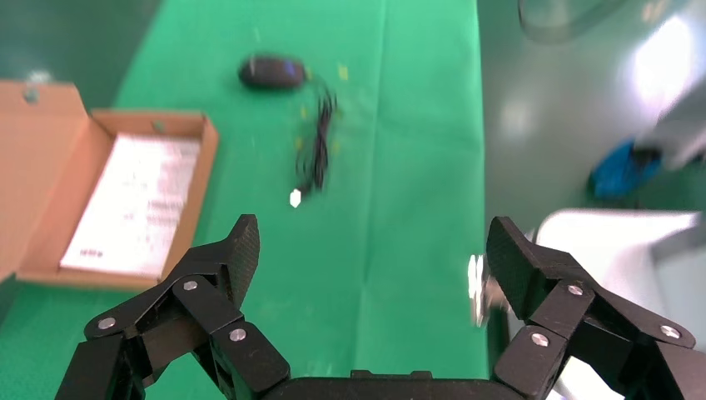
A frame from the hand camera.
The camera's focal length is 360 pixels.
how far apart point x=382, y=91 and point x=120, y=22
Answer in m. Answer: about 0.522 m
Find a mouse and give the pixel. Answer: x=270, y=72
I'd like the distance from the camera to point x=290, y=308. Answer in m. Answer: about 0.438 m
